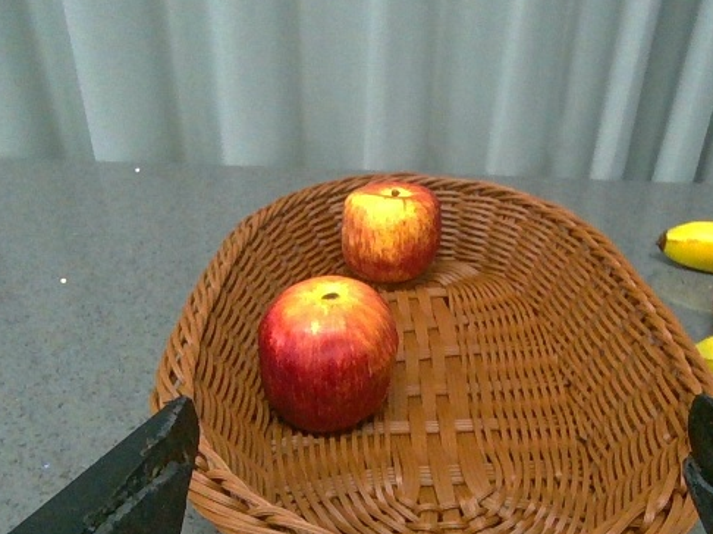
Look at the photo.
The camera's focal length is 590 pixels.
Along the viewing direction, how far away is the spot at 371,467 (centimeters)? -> approximately 26.6 centimeters
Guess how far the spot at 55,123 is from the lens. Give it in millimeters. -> approximately 725 millimeters
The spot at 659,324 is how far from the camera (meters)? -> approximately 0.273 meters
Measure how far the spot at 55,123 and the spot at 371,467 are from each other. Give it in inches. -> approximately 25.5 inches
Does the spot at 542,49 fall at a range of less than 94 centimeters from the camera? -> yes
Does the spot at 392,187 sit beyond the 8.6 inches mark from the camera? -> yes
